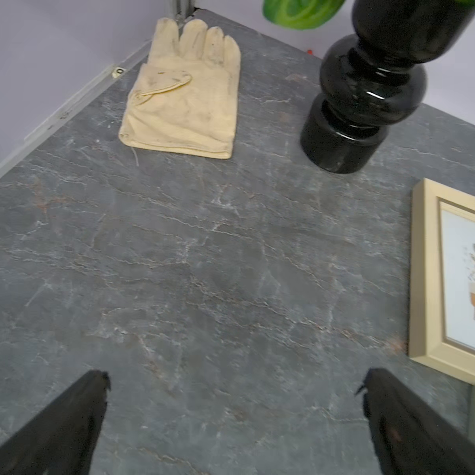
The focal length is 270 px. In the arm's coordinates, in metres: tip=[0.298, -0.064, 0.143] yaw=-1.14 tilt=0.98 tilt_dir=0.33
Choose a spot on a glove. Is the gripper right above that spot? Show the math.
Glove: at (187, 94)
Going straight down, the gripper lands at: (202, 387)
Error right in the image ≈ -0.032 m
Error up in the image ≈ 0.312 m
Image right, in the arm's axes = (cos(yaw), sin(yaw)) = (cos(-1.14), sin(-1.14)) = (0.418, -0.909)
Image up, in the arm's axes = (-sin(yaw), cos(yaw)) = (0.909, 0.418)
Move = error right × image right + error up × image up = -0.032 × (0.418, -0.909) + 0.312 × (0.909, 0.418) = (0.270, 0.160) m
Goal = tip + move = (0.298, -0.064) + (0.270, 0.160) = (0.568, 0.096) m
Length of the move = √(0.270² + 0.160²) = 0.314 m
Lined up (within 0.02 m)? 0.314 ≥ 0.02, so no
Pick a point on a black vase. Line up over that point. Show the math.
Black vase: at (369, 94)
Going straight down, the gripper lands at: (202, 387)
Error right in the image ≈ 0.136 m
Error up in the image ≈ 0.218 m
Image right, in the arm's axes = (cos(yaw), sin(yaw)) = (cos(-1.14), sin(-1.14)) = (0.418, -0.909)
Image up, in the arm's axes = (-sin(yaw), cos(yaw)) = (0.909, 0.418)
Move = error right × image right + error up × image up = 0.136 × (0.418, -0.909) + 0.218 × (0.909, 0.418) = (0.255, -0.033) m
Goal = tip + move = (0.298, -0.064) + (0.255, -0.033) = (0.553, -0.097) m
Length of the move = √(0.255² + (-0.033)²) = 0.257 m
Lined up before the move (within 0.02 m)? 0.257 ≥ 0.02, so no
